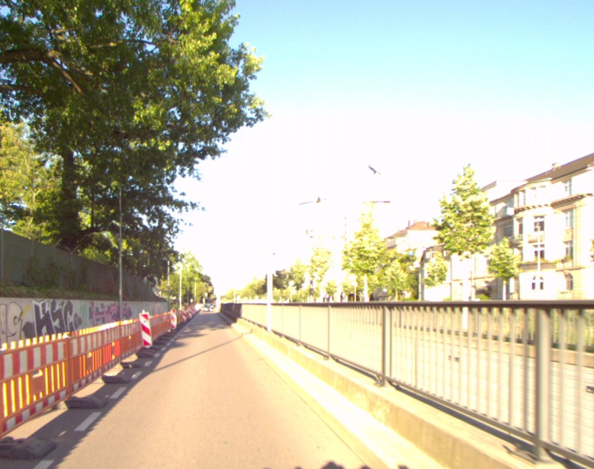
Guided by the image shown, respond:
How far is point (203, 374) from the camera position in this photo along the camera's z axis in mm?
10104

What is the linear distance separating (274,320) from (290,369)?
179 inches

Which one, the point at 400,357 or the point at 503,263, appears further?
the point at 503,263

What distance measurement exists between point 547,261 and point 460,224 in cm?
5139

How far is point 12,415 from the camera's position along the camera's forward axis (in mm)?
4297

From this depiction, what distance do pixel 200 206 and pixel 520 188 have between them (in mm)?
52252

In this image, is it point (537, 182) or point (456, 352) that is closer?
point (456, 352)

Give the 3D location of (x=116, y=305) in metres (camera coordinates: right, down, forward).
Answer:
(-9.41, 3.59, 21.95)

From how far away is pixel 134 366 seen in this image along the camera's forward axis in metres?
10.3

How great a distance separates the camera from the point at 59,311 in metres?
13.3

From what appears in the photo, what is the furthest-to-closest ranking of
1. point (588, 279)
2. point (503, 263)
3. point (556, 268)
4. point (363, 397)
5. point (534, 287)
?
1. point (534, 287)
2. point (556, 268)
3. point (588, 279)
4. point (503, 263)
5. point (363, 397)

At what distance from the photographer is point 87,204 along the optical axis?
2457 cm

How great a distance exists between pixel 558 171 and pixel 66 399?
7429 centimetres

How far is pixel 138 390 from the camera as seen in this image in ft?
26.0

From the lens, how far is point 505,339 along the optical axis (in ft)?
11.0

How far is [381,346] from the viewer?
18.0 feet

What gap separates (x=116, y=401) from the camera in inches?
274

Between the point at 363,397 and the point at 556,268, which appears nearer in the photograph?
the point at 363,397

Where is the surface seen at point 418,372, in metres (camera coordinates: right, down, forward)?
(1.11, 1.34, 4.53)

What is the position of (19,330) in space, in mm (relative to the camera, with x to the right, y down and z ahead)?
(-7089, 2361, 10249)

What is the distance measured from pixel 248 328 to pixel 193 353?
7.84 metres

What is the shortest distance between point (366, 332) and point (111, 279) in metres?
25.9

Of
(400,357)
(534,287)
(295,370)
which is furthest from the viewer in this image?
(534,287)
